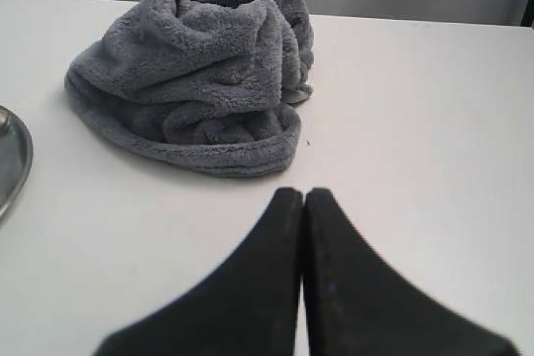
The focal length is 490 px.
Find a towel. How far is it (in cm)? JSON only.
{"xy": [191, 82], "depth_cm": 38.1}
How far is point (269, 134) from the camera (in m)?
0.404
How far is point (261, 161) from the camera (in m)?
0.379
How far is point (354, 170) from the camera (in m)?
0.408
